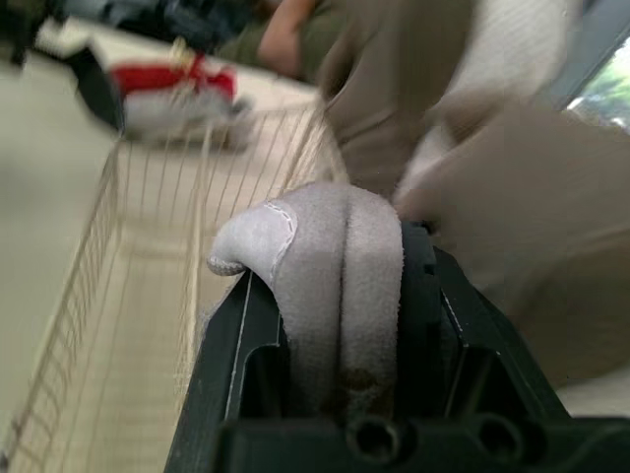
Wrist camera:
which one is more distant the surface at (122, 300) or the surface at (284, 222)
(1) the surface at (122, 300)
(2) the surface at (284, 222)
(1) the surface at (122, 300)
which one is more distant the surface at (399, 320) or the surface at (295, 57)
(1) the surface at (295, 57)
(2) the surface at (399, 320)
(1) the surface at (295, 57)
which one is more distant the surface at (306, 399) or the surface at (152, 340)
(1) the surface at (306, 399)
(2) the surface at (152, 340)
(2) the surface at (152, 340)
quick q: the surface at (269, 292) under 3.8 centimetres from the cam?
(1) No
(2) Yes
(1) No
